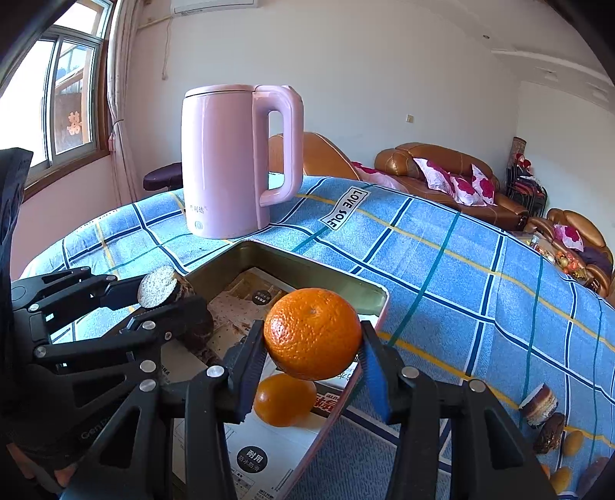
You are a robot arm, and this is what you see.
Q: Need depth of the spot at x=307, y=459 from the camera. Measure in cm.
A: 7.7 cm
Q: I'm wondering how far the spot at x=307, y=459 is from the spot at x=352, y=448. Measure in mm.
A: 54 mm
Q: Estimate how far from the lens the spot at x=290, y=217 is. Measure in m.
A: 0.368 m
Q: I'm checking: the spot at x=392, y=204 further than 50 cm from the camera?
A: No
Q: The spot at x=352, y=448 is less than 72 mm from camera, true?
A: No
